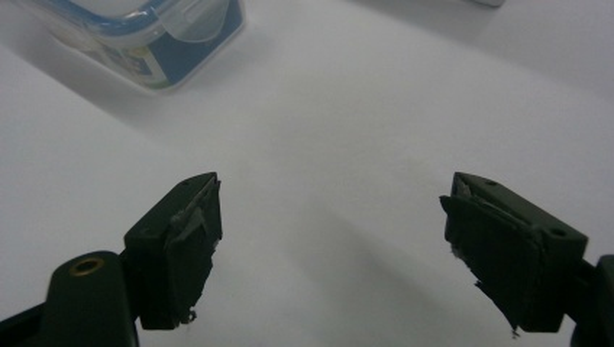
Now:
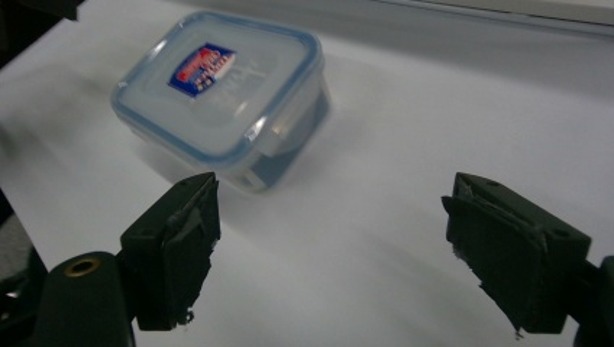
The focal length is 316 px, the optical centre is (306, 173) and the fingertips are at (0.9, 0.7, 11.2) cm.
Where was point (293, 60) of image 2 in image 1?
out of view
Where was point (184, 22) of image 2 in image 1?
out of view
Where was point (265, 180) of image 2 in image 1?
[168, 73]
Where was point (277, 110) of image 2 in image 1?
out of view
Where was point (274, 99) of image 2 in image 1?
out of view
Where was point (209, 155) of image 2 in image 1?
[99, 15]
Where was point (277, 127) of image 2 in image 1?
[184, 7]
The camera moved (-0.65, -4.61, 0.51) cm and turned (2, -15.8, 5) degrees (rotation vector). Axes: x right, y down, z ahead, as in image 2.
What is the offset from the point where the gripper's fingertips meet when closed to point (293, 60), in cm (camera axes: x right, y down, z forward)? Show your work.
In image 1: out of view, so can't triangulate
Depth: about 16.3 cm
Right of the camera = (x - centre x) * depth / focal length = (293 - 306) * 16.3 / 316 = -0.7 cm
Down from the camera = (y - centre y) * depth / focal length = (60 - 173) * 16.3 / 316 = -5.8 cm
From the fingertips = (right, down, depth) - fingertips = (-0.7, -5.8, 16.3) - (0.9, 0.7, 11.2) = (-1.6, -6.5, 5.1) cm
Between the fingers? no
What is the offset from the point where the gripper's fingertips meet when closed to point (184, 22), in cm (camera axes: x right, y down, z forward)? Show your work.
In image 1: out of view, so can't triangulate
Depth: about 21.6 cm
Right of the camera = (x - centre x) * depth / focal length = (184 - 306) * 21.6 / 316 = -8.3 cm
Down from the camera = (y - centre y) * depth / focal length = (22 - 173) * 21.6 / 316 = -10.3 cm
From the fingertips = (right, down, depth) - fingertips = (-8.3, -10.3, 21.6) - (0.9, 0.7, 11.2) = (-9.2, -11.0, 10.4) cm
Between the fingers? no
